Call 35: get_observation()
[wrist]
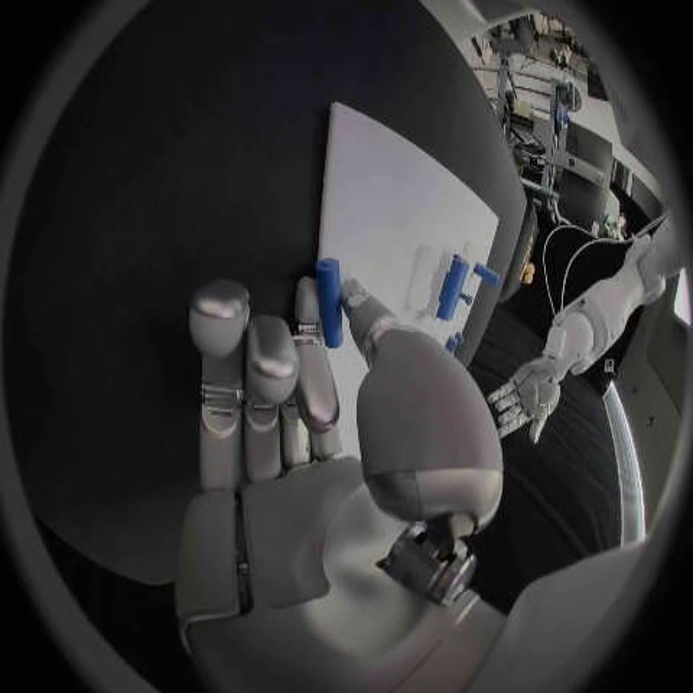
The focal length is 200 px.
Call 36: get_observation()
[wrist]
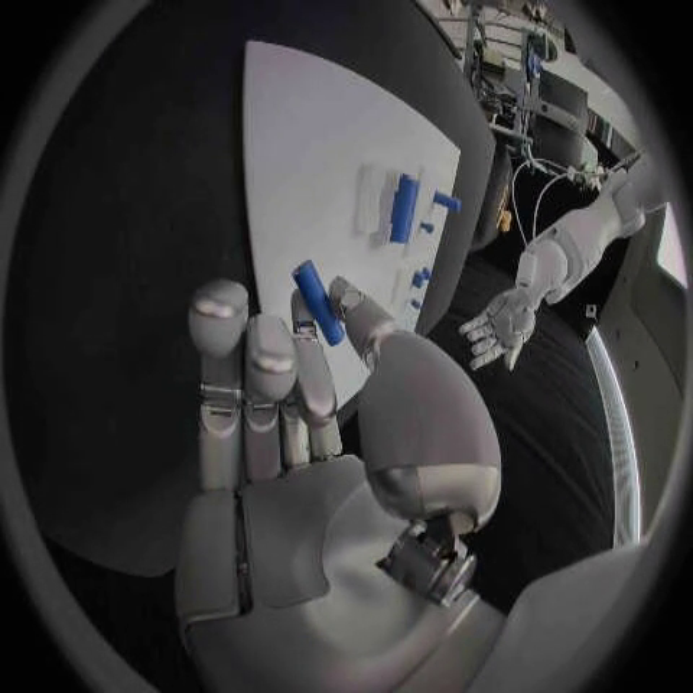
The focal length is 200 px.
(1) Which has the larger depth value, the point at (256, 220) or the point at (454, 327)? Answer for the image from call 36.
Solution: The point at (454, 327) lies farther out.
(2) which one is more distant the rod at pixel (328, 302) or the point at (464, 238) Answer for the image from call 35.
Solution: The point at (464, 238) is further away.
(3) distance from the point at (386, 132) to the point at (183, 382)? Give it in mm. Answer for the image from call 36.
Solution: Straight line: 269 millimetres.
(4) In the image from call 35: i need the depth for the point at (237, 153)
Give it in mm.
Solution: The point at (237, 153) sits about 66 millimetres away.
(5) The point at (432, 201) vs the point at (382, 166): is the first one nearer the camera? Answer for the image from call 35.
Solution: no
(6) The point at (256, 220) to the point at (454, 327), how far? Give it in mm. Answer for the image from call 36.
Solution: Roughly 1466 millimetres in a straight line.
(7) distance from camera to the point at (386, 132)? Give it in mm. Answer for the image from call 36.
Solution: The camera is 147 millimetres from the point at (386, 132).
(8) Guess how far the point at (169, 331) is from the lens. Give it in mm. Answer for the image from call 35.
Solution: That's 83 millimetres.
